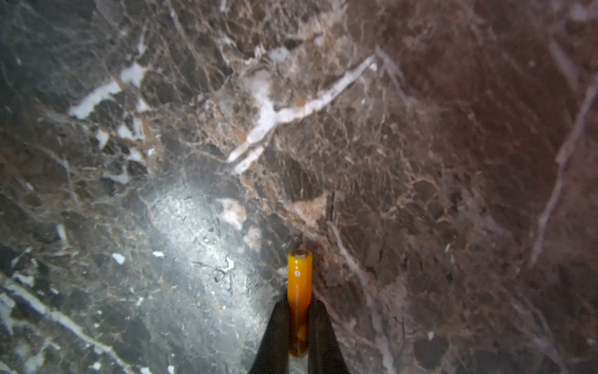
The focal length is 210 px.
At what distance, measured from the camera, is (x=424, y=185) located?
89 mm

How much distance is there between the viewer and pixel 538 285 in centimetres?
9.2

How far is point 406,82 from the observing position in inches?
3.27

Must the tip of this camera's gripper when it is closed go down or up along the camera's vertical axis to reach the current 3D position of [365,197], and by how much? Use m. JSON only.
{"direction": "up", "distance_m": 0.049}

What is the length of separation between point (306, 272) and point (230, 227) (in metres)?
0.04

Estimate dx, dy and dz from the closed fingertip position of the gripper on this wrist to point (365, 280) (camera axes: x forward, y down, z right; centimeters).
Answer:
(0.1, -1.3, 3.3)

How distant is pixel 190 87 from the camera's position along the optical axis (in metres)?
0.09

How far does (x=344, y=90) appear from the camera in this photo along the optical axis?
0.278 ft

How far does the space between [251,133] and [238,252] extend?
1.98 inches

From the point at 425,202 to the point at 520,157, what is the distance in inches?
1.57

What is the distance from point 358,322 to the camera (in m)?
0.10

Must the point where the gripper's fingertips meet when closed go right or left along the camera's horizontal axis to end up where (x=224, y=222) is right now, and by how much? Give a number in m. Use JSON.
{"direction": "left", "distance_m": 0.031}

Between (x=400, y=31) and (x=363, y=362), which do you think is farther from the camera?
(x=363, y=362)

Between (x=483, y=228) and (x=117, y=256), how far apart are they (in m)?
0.17

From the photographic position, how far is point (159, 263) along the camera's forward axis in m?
0.10

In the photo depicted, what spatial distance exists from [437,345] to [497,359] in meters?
0.03

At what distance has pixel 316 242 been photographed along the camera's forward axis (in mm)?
94

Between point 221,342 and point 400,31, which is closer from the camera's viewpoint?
point 400,31

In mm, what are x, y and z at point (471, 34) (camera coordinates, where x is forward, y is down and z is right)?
(80, -57, 66)

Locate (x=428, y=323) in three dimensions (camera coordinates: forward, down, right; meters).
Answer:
(0.097, 0.056, 0.061)

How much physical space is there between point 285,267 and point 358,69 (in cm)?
8.5

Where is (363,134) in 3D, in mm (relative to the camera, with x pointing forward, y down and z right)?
(87, -23, 28)

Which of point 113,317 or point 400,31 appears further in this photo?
point 113,317

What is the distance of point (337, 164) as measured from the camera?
8.9 centimetres

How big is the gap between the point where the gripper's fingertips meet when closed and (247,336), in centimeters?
2.9
